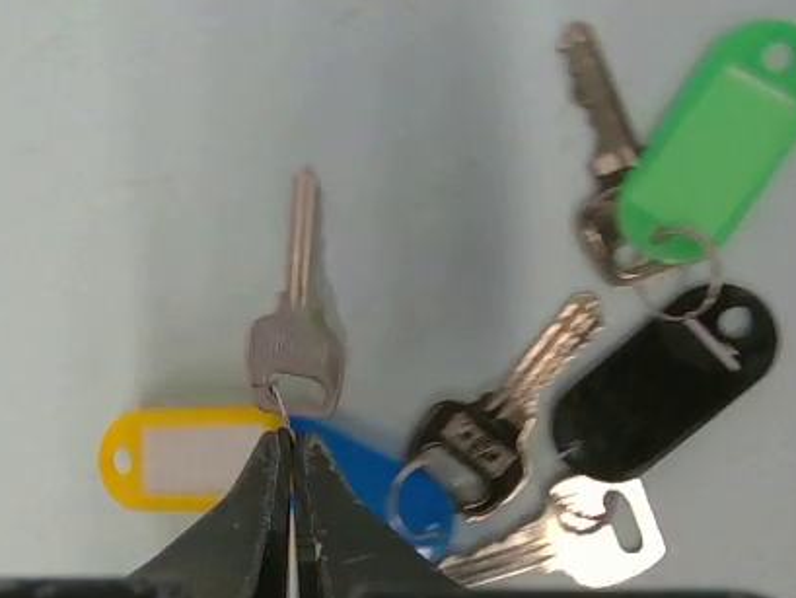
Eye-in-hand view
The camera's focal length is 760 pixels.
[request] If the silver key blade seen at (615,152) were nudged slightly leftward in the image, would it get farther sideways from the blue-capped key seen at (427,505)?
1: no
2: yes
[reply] 1
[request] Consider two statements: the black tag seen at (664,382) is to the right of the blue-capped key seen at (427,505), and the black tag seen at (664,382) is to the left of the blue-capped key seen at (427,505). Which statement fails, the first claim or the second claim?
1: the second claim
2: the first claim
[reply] 1
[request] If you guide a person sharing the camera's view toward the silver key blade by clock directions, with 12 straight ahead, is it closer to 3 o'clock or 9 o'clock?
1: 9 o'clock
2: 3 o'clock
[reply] 2
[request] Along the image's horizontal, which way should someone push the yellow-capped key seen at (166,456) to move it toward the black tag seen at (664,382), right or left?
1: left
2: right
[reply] 2
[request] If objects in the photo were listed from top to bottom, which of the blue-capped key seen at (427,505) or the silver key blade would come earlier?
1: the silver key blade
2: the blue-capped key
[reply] 1
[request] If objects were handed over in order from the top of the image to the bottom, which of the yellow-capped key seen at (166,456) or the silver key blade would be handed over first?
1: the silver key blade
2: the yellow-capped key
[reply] 1
